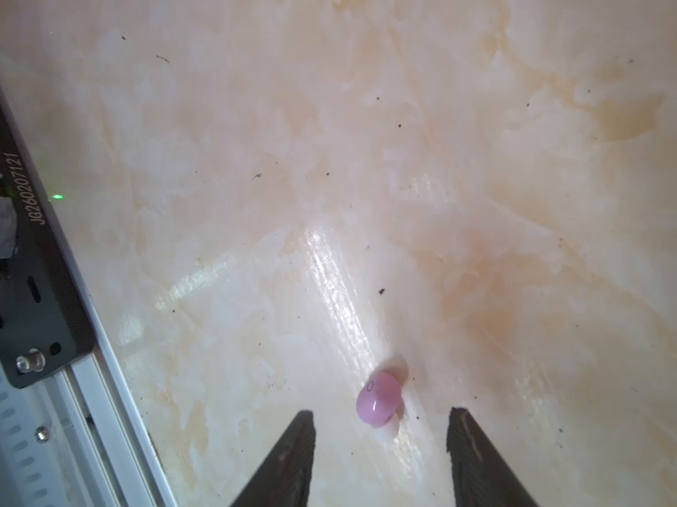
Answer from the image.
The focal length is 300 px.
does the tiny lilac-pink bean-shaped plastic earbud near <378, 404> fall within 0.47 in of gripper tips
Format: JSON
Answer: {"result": false}
